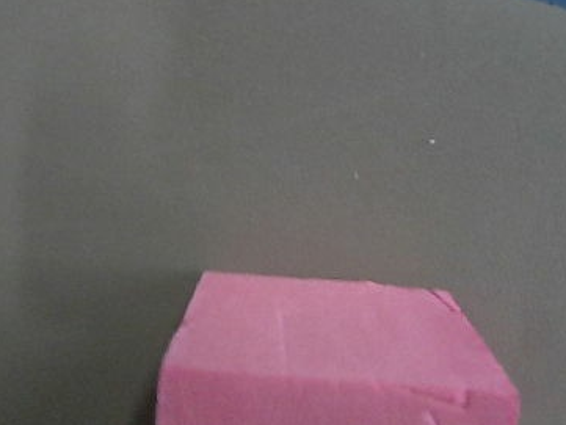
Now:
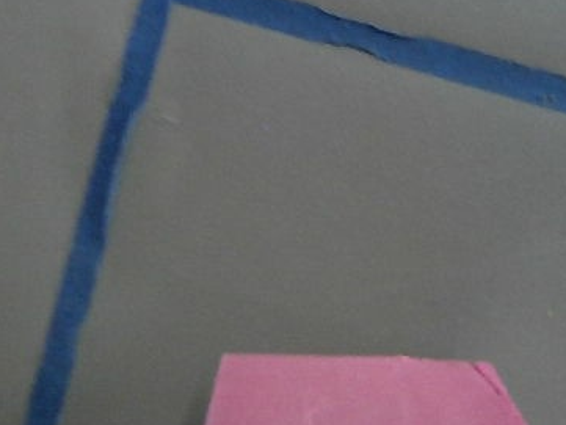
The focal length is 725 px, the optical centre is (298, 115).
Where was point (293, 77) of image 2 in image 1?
out of view
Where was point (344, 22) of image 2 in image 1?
out of view
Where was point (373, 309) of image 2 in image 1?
[161, 171]
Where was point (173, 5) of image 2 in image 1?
out of view
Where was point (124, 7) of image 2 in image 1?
out of view
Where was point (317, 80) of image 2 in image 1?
out of view
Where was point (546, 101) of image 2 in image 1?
out of view
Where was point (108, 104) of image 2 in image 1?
out of view
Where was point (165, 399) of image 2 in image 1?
out of view
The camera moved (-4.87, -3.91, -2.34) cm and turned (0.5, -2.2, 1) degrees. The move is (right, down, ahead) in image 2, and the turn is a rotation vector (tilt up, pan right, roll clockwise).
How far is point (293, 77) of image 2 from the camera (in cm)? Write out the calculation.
In image 1: out of view, so can't triangulate
Estimated depth ~ 20.6 cm
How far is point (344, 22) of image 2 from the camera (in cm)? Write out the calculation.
In image 1: out of view, so can't triangulate
Estimated depth ~ 20.6 cm
